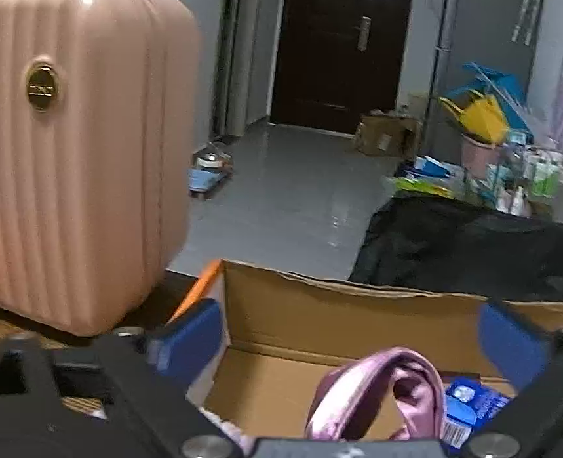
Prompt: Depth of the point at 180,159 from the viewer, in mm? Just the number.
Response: 357

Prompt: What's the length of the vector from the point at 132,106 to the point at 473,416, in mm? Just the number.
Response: 261

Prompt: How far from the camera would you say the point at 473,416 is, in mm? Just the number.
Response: 245

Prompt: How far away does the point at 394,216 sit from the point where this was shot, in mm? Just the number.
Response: 1019

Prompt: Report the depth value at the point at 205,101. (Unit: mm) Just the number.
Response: 3158

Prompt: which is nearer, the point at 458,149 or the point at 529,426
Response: point at 529,426

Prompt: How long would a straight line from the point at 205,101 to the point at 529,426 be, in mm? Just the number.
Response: 3261

